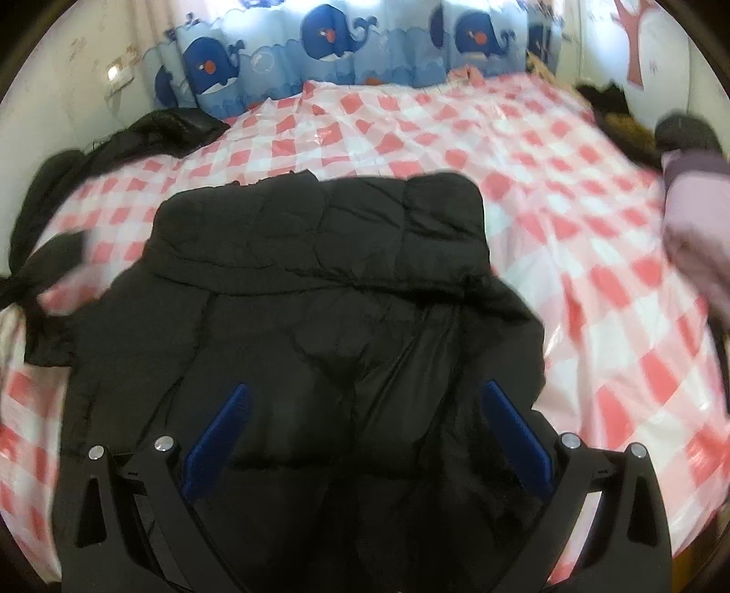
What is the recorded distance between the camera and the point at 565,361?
187mm

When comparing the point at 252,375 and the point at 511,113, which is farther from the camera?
the point at 511,113

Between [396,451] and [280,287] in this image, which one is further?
[280,287]

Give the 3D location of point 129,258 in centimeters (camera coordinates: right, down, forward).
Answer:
(-49.9, -9.7, 43.3)

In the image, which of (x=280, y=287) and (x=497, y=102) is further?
(x=497, y=102)

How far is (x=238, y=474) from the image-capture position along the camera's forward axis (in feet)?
0.446

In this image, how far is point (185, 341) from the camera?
23.1 centimetres

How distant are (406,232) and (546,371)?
0.583 ft

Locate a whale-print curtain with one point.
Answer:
(342, 49)

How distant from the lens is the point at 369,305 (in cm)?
21.9

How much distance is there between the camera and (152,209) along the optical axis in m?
0.520

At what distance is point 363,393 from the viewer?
185 millimetres

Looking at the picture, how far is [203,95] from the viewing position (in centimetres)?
65.5

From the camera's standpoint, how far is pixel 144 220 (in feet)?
1.631

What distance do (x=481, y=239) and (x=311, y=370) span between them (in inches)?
7.45

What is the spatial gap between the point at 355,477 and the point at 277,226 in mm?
268

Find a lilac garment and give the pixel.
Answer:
[693, 227]

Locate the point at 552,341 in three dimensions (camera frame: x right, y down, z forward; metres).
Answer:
(0.155, 0.030, 0.198)

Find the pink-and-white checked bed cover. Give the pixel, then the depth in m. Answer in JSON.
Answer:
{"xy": [456, 127], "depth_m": 0.507}

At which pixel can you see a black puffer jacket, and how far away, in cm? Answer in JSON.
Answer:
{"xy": [319, 255], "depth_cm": 25.7}

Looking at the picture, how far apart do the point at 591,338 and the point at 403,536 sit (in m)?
0.218
